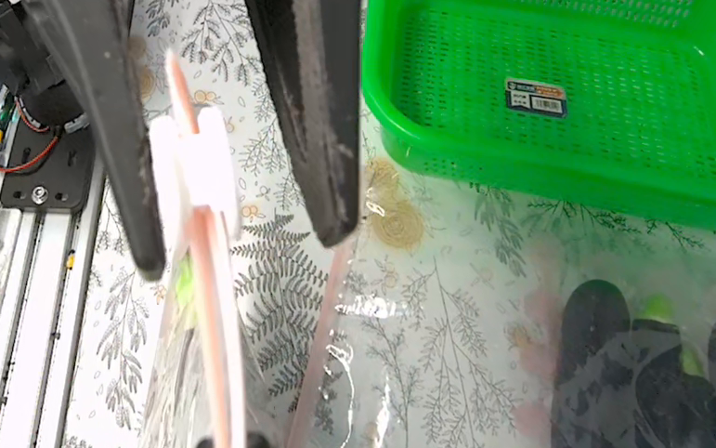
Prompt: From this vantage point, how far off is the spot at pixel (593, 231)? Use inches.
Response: 22.9 inches

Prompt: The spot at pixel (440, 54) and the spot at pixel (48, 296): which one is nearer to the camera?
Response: the spot at pixel (48, 296)

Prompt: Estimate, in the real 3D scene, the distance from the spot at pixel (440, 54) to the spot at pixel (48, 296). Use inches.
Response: 16.3 inches

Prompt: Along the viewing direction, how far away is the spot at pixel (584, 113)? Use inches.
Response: 24.7 inches

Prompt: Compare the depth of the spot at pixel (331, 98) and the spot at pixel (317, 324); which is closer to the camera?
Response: the spot at pixel (331, 98)

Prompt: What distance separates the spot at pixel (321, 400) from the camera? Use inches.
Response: 18.8 inches

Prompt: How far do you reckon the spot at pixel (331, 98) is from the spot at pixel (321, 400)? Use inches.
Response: 15.6 inches

